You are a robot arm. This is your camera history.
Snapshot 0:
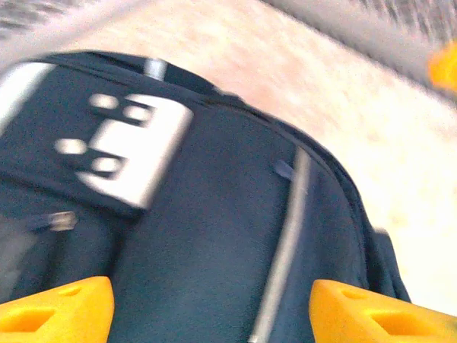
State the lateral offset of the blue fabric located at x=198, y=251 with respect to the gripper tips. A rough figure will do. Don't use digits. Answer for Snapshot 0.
left: nine millimetres

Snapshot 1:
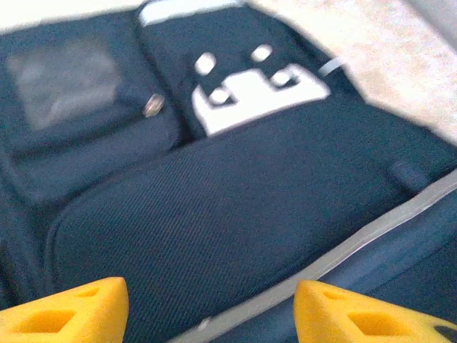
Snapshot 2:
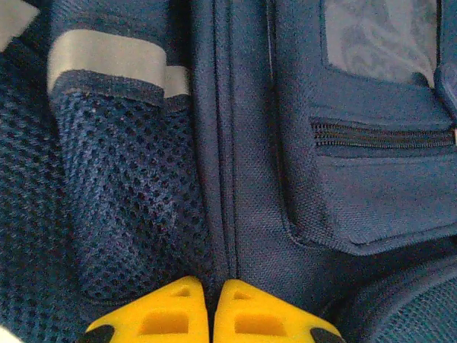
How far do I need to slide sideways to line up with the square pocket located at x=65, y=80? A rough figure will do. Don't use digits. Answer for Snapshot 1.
left: one hundred fifteen millimetres

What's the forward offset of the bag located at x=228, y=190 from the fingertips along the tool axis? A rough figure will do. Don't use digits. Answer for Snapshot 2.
seventeen millimetres

